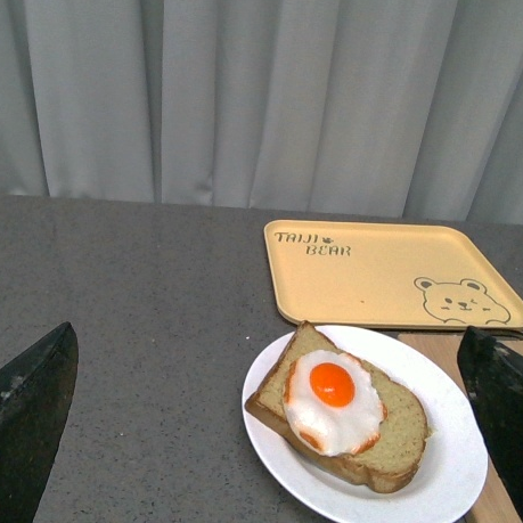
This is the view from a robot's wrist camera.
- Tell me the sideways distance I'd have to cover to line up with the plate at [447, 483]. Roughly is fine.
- right: 16 cm
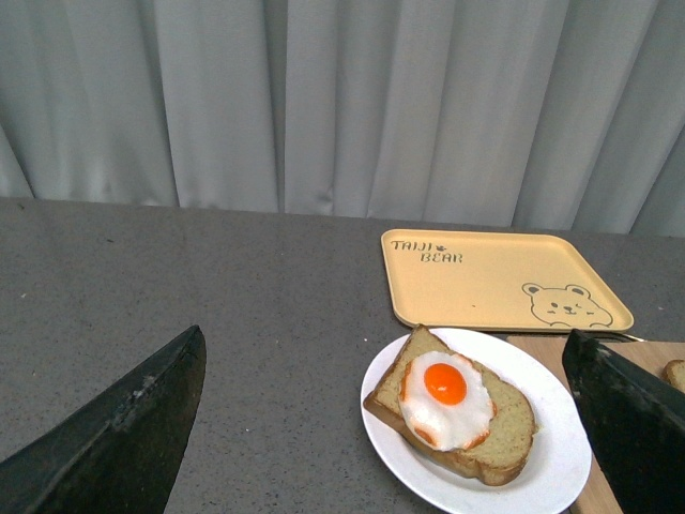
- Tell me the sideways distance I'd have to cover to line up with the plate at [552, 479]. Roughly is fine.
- right: 16 cm
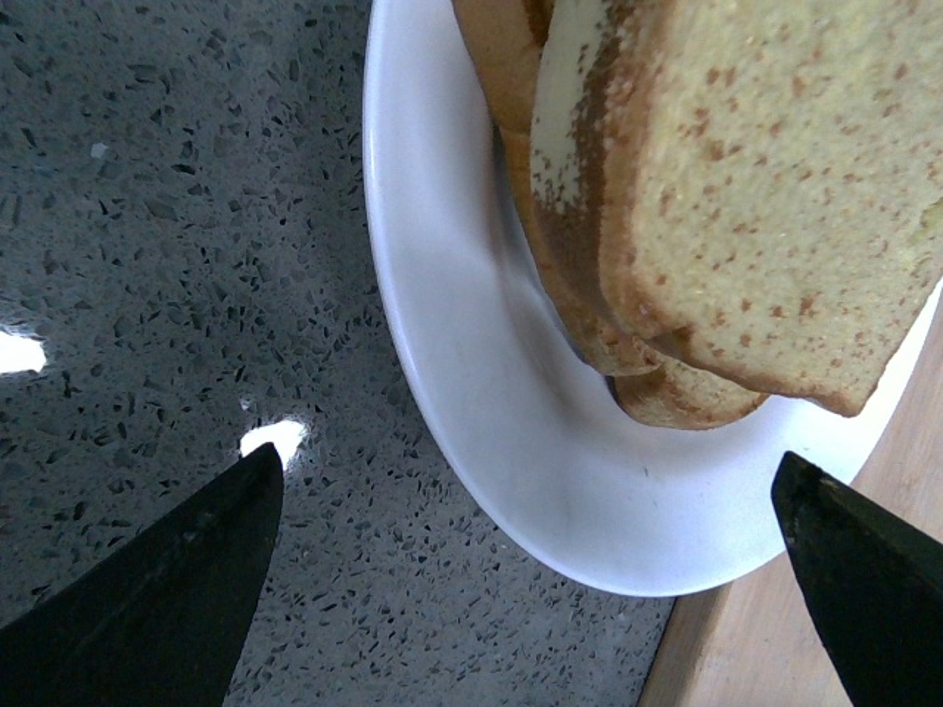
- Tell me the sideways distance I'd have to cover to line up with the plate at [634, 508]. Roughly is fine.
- right: 3 cm
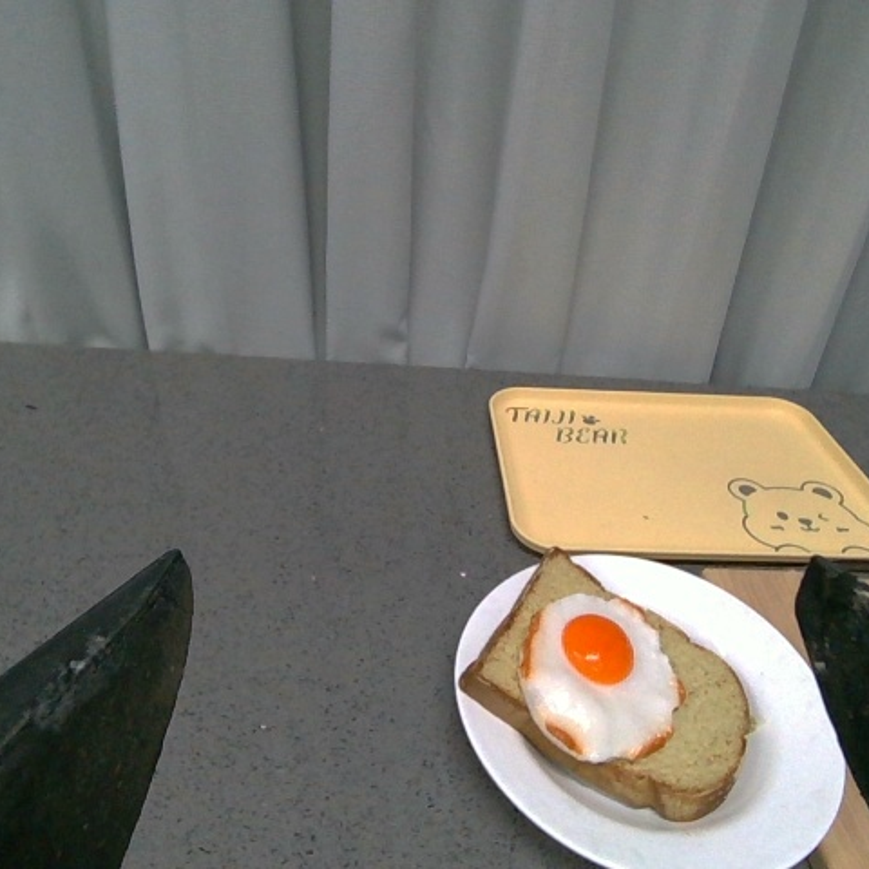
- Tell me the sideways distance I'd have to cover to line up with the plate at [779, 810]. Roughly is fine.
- right: 16 cm
